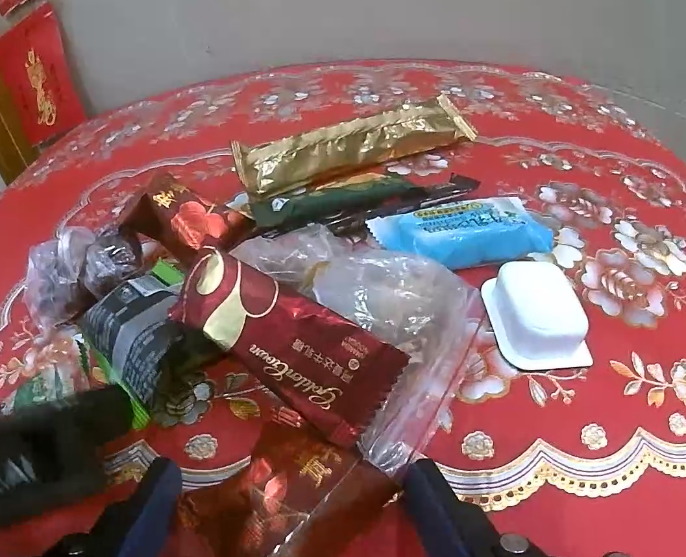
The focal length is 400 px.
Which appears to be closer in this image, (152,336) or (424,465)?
(424,465)

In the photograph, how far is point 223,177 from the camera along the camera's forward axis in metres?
0.277

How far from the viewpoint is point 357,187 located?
0.682 ft

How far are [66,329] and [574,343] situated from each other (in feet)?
0.808

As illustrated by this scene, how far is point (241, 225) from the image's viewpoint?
0.670 ft

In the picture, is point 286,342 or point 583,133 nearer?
point 286,342

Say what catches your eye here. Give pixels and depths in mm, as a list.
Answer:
- translucent brown-red wrapper (288, 517): 88 mm

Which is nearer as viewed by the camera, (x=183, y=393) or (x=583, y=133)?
(x=183, y=393)

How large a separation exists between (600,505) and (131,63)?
29.32 inches

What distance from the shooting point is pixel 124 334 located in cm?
13.0

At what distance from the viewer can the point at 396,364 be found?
0.114m

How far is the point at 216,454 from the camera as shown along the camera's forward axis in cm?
12.6

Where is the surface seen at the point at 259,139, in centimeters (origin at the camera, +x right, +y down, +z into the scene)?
(-6.7, -12.2, 32.5)

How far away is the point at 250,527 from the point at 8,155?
820 millimetres

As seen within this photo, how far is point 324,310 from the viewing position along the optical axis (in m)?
0.123

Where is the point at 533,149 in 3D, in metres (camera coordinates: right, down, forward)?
(0.158, -0.112, 0.292)

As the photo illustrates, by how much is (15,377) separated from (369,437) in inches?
7.40

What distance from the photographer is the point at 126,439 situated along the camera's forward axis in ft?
0.429
